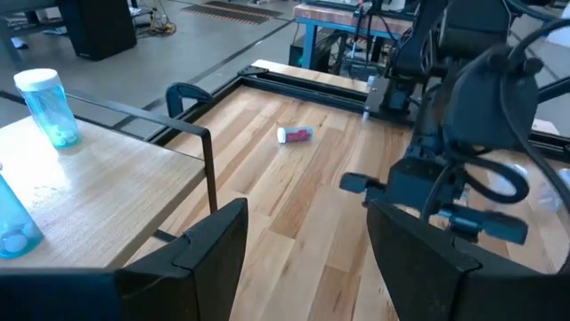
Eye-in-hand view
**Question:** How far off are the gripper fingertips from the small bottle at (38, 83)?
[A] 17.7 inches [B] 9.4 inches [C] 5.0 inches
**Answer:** [B] 9.4 inches

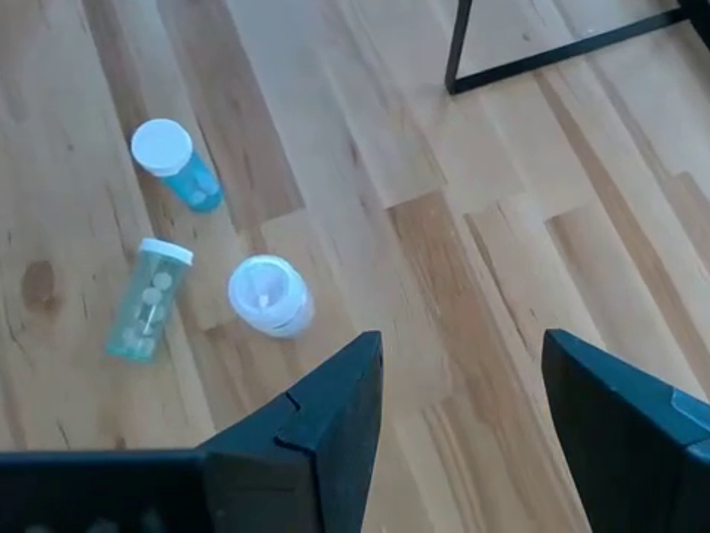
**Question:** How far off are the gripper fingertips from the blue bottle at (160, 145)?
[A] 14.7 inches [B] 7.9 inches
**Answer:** [B] 7.9 inches

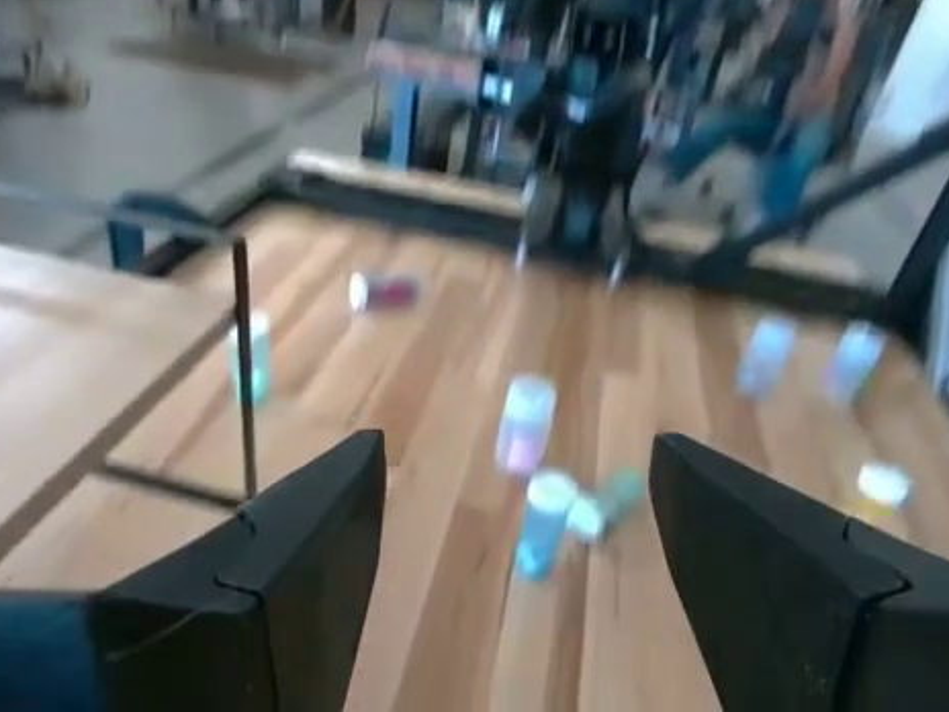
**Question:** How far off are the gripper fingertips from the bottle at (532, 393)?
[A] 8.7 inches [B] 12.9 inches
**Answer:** [B] 12.9 inches

